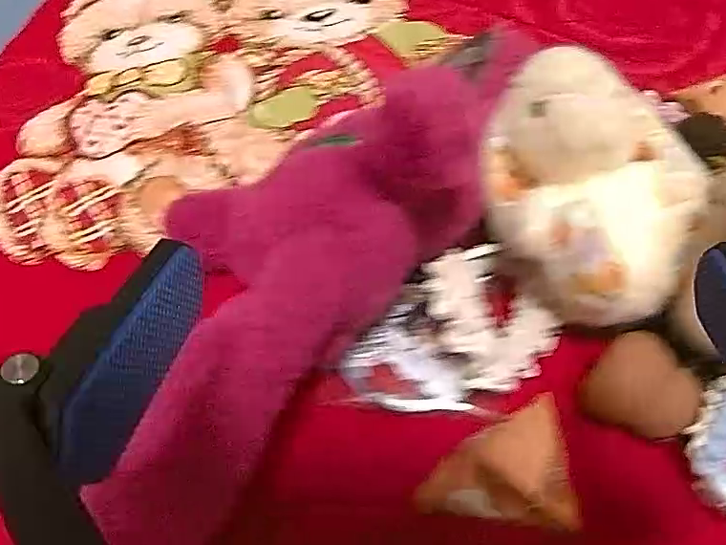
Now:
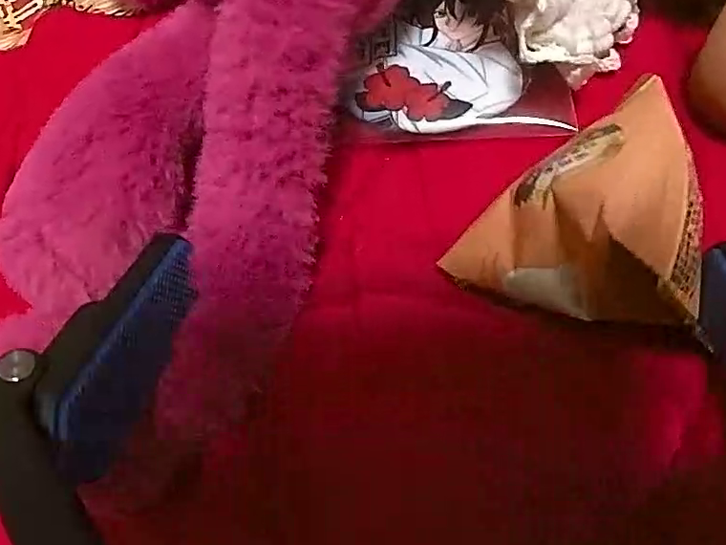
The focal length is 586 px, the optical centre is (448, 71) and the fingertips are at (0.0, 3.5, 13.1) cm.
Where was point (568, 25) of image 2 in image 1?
[496, 366]
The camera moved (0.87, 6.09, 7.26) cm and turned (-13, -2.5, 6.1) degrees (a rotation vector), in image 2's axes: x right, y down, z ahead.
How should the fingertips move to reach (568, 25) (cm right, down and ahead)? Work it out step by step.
Match in image 1: (496, 366)
Lens distortion: too large to triangulate
Depth ≈ 12.3 cm
Right of the camera = (x - centre x) × depth / focal length = (568 - 448) × 12.3 / 586 = 2.5 cm
Down from the camera = (y - centre y) × depth / focal length = (25 - 71) × 12.3 / 586 = -1.0 cm
Offset = (right, down, depth) - fingertips = (2.5, -1.0, 12.3) - (0.0, 3.5, 13.1) = (2.5, -4.5, -0.8) cm
Between the fingers? no
